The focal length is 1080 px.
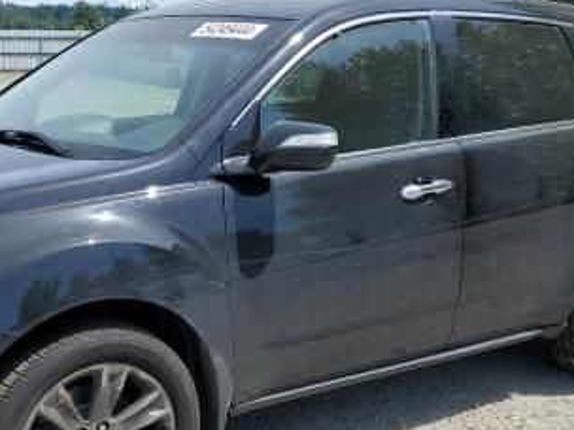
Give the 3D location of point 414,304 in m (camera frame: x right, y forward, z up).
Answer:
(0.50, 4.27, -0.35)

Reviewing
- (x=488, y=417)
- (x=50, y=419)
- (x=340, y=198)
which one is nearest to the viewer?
(x=50, y=419)

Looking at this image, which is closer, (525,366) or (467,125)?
(467,125)

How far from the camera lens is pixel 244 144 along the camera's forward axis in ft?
12.4

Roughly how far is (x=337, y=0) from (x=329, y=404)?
5.96 feet

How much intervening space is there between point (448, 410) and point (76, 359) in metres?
2.24

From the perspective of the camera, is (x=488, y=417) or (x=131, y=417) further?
(x=488, y=417)

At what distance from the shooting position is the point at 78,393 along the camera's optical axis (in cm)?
338

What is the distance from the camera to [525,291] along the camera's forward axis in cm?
475

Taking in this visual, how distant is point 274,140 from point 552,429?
204 cm

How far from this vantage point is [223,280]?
12.0 ft

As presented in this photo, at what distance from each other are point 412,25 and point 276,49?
70 cm

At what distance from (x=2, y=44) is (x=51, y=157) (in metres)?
52.1

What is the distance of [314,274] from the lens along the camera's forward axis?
154 inches

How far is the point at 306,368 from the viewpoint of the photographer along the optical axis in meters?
4.00

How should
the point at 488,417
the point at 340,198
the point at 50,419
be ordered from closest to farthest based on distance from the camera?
the point at 50,419 → the point at 340,198 → the point at 488,417

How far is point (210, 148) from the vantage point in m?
3.72

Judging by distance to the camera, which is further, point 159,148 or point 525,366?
point 525,366

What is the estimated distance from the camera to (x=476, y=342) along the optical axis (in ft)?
15.2

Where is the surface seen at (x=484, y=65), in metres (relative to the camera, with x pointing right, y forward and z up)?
(0.82, 4.65, 0.62)

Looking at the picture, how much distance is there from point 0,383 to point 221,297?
824 millimetres

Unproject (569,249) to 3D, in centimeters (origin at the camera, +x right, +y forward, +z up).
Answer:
(124, 489, -16)

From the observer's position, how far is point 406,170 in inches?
166
